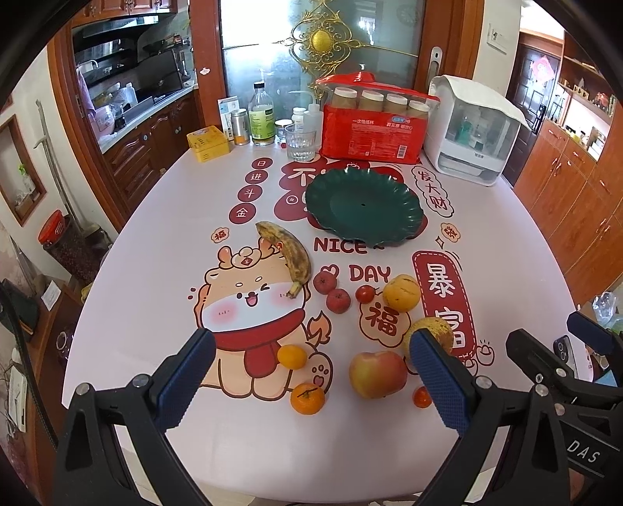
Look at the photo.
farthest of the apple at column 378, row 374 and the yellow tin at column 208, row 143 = the yellow tin
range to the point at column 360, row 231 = 17.0 inches
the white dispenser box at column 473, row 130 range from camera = 18.6 inches
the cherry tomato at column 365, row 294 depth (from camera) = 13.3 inches
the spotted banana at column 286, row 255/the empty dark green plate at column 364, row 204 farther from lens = the empty dark green plate
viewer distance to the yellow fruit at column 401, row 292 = 12.1 inches
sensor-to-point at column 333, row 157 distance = 23.6 inches
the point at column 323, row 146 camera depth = 23.1 inches
